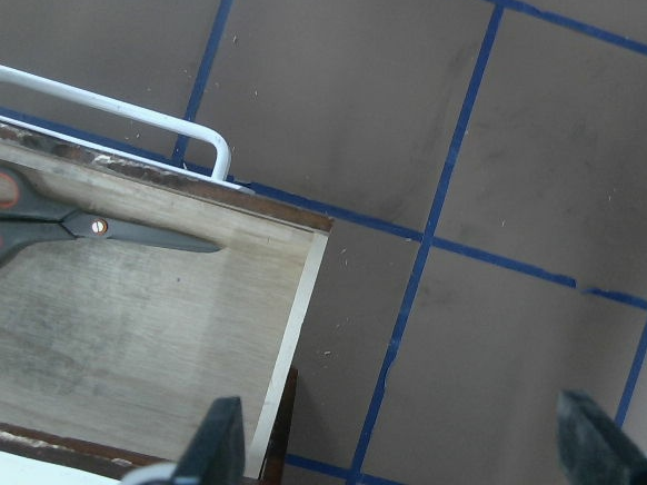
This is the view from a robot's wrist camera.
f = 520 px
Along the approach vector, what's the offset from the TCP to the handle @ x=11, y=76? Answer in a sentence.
The axial distance from the jaws to the handle @ x=11, y=76 is 16.7 cm.
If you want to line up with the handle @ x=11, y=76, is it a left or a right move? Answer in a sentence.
The lateral correction needed for the handle @ x=11, y=76 is to the left.
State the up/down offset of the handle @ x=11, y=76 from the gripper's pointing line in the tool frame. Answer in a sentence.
According to the wrist camera, the handle @ x=11, y=76 sits relative to the claw's center line at 12.9 cm up.
